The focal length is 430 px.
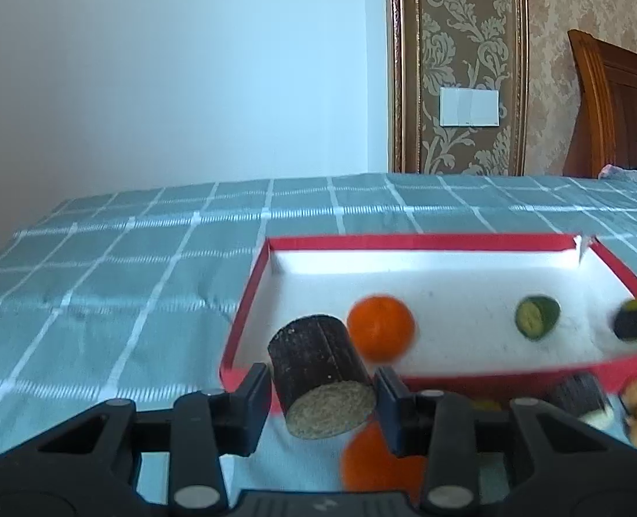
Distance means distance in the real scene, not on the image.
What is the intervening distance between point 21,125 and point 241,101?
0.474 m

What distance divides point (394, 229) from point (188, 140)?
54.4 centimetres

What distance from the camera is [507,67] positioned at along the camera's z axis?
0.901 metres

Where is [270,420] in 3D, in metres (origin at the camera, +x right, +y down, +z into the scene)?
(-0.027, 0.091, 0.230)

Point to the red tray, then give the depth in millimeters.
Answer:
[243, 331], 275 millimeters

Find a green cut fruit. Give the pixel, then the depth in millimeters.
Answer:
(536,316), 276 millimeters

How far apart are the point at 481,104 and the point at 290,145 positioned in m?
0.454

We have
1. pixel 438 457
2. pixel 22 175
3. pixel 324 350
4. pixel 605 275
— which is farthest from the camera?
pixel 22 175

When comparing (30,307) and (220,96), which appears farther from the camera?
(220,96)

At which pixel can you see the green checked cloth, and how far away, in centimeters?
(104, 279), 38.8 centimeters

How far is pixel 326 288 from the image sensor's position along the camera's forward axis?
0.361 m

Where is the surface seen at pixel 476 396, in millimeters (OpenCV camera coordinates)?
(85, 74, 214)

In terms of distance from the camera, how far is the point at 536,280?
355 millimetres

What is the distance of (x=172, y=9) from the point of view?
0.720 metres

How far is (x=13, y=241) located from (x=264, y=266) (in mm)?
410

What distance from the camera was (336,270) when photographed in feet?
1.258

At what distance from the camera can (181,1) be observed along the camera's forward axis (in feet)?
2.360

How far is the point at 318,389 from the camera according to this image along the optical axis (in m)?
0.128

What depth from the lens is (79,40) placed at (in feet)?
2.243

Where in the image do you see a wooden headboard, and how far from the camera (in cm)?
(626,116), 101.6 cm

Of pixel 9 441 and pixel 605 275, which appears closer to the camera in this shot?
pixel 9 441
